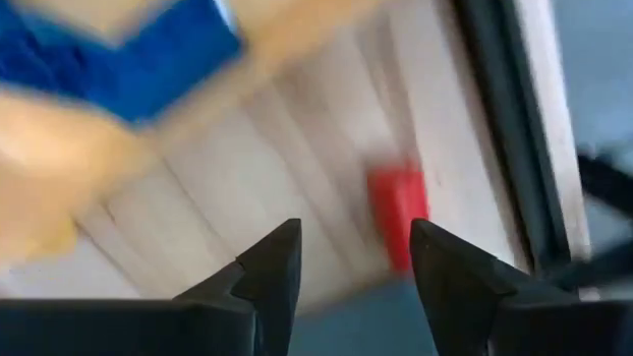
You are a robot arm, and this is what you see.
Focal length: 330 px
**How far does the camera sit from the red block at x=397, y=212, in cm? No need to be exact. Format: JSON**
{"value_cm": 20}

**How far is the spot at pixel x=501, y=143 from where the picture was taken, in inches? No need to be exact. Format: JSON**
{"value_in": 8}

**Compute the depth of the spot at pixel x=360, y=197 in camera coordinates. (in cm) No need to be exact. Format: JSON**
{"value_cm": 21}

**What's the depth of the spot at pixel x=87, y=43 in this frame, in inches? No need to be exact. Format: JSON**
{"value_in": 6}

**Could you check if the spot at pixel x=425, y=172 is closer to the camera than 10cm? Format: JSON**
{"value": false}

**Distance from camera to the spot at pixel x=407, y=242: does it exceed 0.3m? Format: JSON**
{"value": false}

